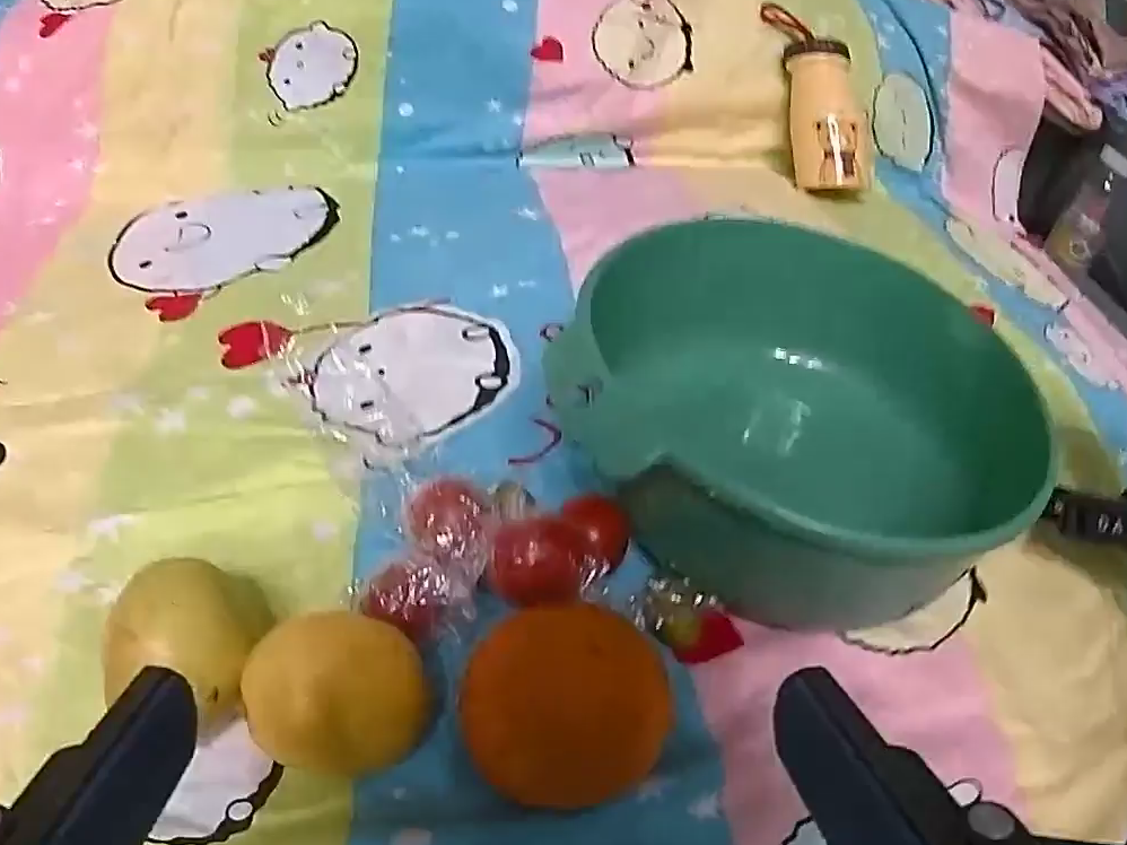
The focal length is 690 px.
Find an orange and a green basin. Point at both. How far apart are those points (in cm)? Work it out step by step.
Orange: pixel (562, 693), depth ≈ 18.4 cm
Green basin: pixel (807, 433), depth ≈ 32.0 cm
Difference in the image plane ≈ 15.9 cm
Depth difference = 32.0 - 18.4 = 13.6 cm
Distance = √(difference in the image plane² + depth difference²) = √(15.9² + 13.6²) = 20.9 cm
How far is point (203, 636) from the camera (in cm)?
19.5
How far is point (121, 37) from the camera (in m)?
0.43
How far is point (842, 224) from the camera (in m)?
0.49
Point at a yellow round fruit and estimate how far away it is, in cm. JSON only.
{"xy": [331, 687], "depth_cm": 18.6}
